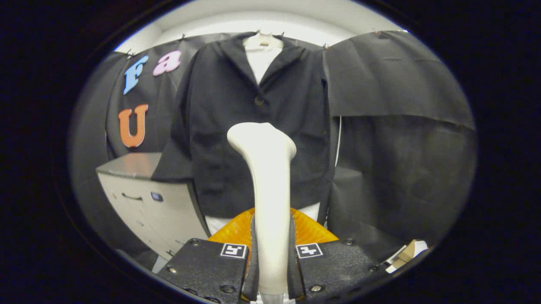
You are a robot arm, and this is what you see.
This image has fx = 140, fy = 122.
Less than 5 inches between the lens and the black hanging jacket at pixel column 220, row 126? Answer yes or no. No.
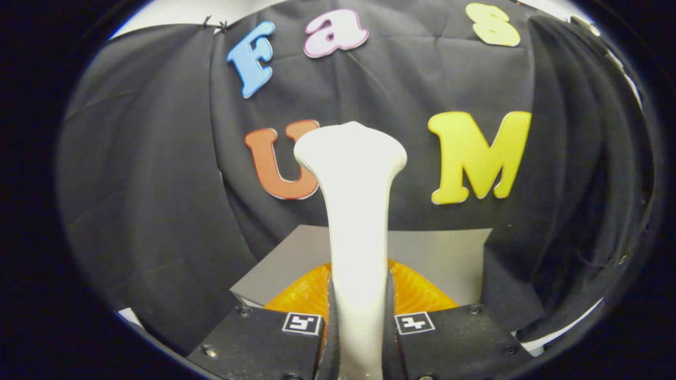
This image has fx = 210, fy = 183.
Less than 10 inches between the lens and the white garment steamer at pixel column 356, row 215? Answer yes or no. Yes.
